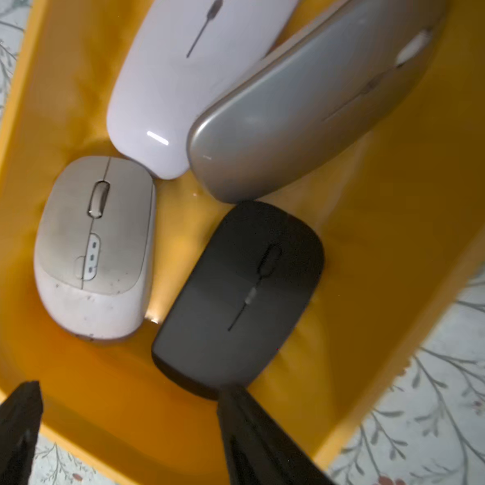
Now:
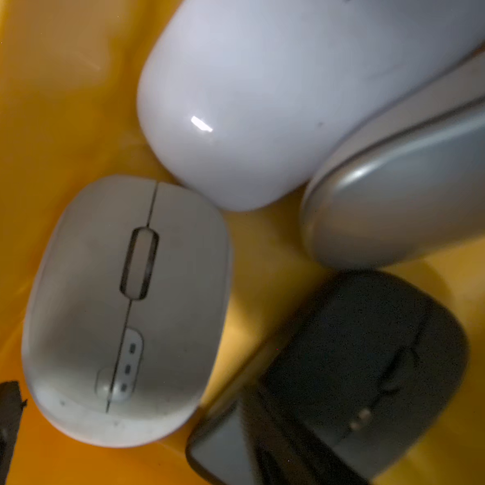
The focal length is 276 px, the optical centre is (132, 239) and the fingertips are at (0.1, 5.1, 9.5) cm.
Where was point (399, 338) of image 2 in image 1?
[268, 239]
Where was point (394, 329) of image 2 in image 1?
[264, 234]
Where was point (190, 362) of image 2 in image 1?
[131, 255]
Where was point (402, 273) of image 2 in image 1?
[274, 202]
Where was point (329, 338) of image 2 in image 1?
[223, 244]
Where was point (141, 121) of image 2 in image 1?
[109, 133]
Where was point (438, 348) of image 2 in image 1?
[294, 243]
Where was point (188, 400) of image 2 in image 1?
[133, 284]
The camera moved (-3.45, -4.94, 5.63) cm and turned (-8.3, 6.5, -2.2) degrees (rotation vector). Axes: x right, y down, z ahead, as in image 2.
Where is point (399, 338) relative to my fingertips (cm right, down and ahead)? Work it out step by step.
Match in image 1: (268, 239)
Lens distortion: small
Without the rotation = (268, 239) rotated by (8.3, -6.5, 2.2) degrees = (233, 204)
Parallax in x = 233 − 399 = -166 px
Pixels from centre = 233 − 132 = 101 px
Depth = (focal length × move right − pixels from centre × move ahead) / parallax = (276 × (-3.45) − 101 × 5.63) / (-166) = (-952.2 − 568.63) / (-166) = -1520.83 / (-166) = 9.2 cm
Right of the camera ≈ 8.9 cm
Down from the camera ≈ 3.1 cm
From the fingertips = (right, down, depth) − fingertips = (8.9, 3.1, 9.2) − (0.1, 5.1, 9.5) = (8.8, -2.0, -0.3) cm
Between the fingers? no
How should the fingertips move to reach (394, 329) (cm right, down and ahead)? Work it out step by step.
Match in image 1: (264, 234)
Lens distortion: small
Without the rotation = (264, 234) rotated by (8.3, -6.5, 2.2) degrees = (229, 199)
Parallax in x = 229 − 394 = -165 px
Pixels from centre = 229 − 132 = 97 px
Depth = (focal length × move right − pixels from centre × move ahead) / parallax = (276 × (-3.45) − 97 × 5.63) / (-165) = (-952.2 − 546.11) / (-165) = -1498.31 / (-165) = 9.1 cm
Right of the camera ≈ 8.7 cm
Down from the camera ≈ 2.8 cm
From the fingertips = (right, down, depth) − fingertips = (8.7, 2.8, 9.1) − (0.1, 5.1, 9.5) = (8.6, -2.3, -0.4) cm
Between the fingers? no
